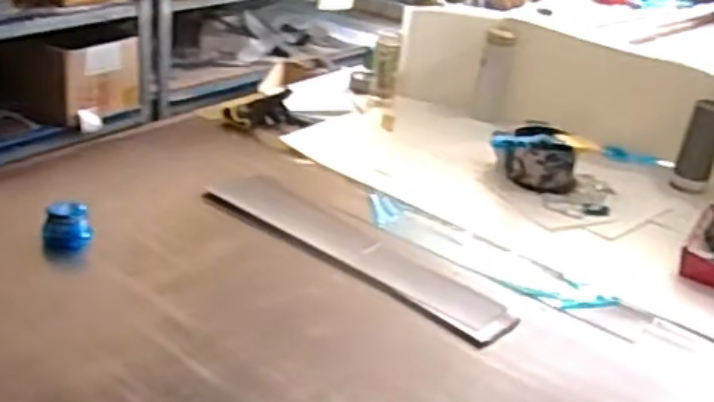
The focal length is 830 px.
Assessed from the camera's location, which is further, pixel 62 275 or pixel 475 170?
pixel 475 170

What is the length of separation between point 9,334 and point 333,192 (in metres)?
0.617

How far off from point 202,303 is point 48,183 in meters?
0.442

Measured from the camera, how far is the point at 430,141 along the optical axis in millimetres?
1756

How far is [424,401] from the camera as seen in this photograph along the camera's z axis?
1.020m

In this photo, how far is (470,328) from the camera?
1155mm

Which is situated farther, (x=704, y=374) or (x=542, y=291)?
(x=542, y=291)

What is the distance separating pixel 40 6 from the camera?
2.118 meters

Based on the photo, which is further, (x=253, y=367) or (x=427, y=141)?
(x=427, y=141)

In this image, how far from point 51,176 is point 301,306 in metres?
0.578

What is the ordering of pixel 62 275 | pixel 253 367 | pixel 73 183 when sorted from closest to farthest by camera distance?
pixel 253 367 → pixel 62 275 → pixel 73 183

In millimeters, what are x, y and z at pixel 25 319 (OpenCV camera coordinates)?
(-429, 153, 1074)

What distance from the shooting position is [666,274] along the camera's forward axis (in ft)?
4.410

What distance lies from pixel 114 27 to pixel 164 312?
4.592ft

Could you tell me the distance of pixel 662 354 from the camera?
3.818 feet

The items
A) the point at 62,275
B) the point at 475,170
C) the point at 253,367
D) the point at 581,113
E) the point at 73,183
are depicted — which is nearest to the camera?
the point at 253,367

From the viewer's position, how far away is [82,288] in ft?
3.814

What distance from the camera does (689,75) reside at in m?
1.613

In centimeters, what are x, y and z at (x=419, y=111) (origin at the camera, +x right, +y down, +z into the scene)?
(14.4, -20.4, 190.3)

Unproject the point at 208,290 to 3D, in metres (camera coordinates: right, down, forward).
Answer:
(-0.214, 0.128, 1.193)

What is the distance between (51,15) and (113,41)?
8.89 inches

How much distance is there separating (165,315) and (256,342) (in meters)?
0.139

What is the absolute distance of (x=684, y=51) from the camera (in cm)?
264.8
